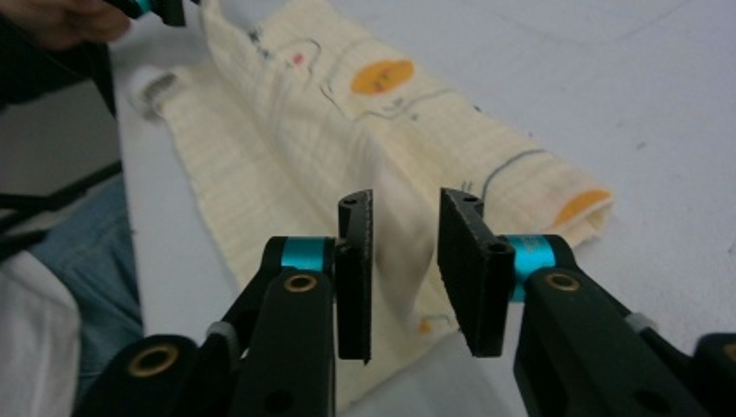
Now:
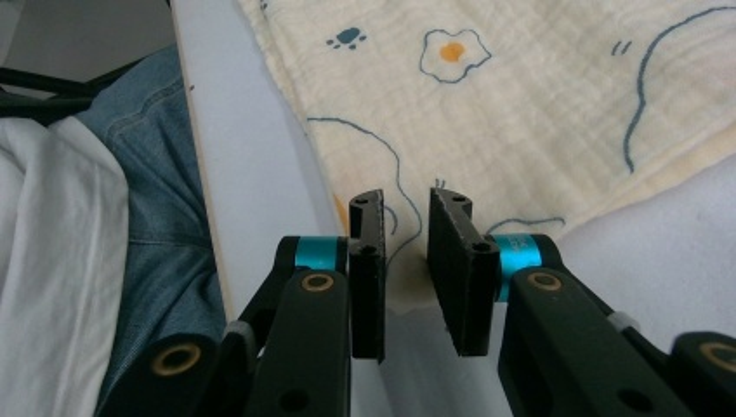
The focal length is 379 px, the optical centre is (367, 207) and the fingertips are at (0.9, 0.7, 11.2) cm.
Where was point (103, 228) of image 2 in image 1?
[51, 367]
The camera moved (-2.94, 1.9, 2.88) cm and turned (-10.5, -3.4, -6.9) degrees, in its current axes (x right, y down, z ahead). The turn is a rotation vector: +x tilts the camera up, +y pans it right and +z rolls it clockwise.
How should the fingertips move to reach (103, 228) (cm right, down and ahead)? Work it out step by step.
Match in image 1: (51, 367)
Lens distortion: small
Corrected for the turn = (51, 367) rotated by (10.5, 3.4, 6.9) degrees = (90, 252)
Parallax in y = 252 - 228 = 24 px
Pixels from centre = 252 - 207 = 45 px
Depth = (focal length * move down - pixels from centre * move ahead) / parallax = (379 * 1.9 - 45 * 2.88) / 24 = (720.1 - 129.6) / 24 = 590.5 / 24 = 24.6 cm
Right of the camera ~ -17.3 cm
Down from the camera ~ 1.4 cm
From the fingertips = (right, down, depth) - fingertips = (-17.3, 1.4, 24.6) - (0.9, 0.7, 11.2) = (-18.2, 0.7, 13.4) cm
Would closing now pinch that exact spot? no
